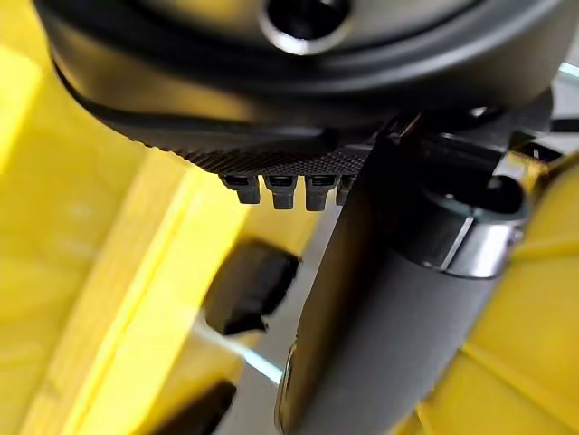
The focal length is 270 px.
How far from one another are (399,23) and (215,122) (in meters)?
0.040

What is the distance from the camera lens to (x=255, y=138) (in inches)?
2.54

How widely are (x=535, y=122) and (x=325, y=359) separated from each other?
78mm

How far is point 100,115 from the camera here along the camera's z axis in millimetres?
64

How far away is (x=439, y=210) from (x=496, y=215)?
0.42 inches

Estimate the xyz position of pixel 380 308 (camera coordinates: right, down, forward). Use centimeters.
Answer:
(1.9, 2.0, 6.8)

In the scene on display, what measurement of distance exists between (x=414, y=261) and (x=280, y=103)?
44 mm

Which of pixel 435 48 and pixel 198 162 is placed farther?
pixel 198 162

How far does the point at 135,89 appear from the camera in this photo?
2.23 inches

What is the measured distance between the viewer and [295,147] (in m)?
0.068

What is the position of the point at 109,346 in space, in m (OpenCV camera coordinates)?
(-0.181, 0.111, 0.258)

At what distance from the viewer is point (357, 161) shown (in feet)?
0.266

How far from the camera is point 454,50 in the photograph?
0.043 metres

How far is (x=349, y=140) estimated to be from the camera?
0.065m

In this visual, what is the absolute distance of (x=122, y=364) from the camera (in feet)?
0.909

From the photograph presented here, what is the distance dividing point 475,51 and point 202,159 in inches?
2.85

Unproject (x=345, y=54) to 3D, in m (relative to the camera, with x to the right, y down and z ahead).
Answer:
(0.007, -0.031, 0.048)

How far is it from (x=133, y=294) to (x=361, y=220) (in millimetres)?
264

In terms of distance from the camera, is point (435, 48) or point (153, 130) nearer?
point (435, 48)

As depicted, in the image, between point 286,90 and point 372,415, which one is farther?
point 372,415

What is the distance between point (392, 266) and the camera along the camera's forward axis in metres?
0.063
